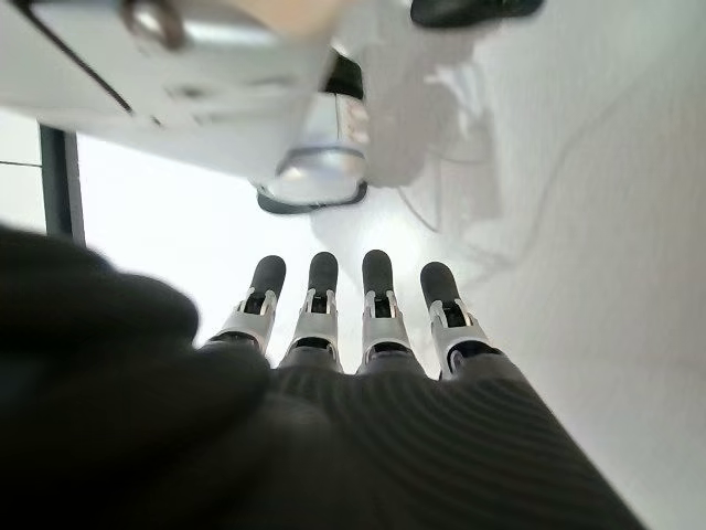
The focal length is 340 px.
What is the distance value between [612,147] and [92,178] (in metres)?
0.706

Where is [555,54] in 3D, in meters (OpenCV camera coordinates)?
(0.229, -0.190, 0.360)

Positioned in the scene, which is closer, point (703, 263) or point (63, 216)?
point (703, 263)

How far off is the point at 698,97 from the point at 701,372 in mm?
269

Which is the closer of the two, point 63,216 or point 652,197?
point 652,197

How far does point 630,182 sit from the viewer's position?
35.1cm

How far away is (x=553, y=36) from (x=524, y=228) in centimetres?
19.3

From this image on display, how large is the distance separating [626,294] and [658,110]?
0.180 meters

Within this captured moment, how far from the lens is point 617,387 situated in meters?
0.375

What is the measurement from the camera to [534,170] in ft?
1.240

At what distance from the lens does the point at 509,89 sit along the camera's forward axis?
1.241 ft

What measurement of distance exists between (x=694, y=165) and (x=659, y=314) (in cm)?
14.7

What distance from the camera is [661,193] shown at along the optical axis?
34.4 cm

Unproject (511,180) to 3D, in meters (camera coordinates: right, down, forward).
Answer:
(0.200, -0.069, 0.387)

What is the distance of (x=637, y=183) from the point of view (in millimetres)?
349

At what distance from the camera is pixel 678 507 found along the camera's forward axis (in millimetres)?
368

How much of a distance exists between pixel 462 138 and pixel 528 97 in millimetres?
72

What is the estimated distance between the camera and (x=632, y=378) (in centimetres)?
37.1

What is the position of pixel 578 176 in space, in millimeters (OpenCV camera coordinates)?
(257, -69, 365)

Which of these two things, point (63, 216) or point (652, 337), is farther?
point (63, 216)

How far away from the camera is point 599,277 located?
1.209 ft
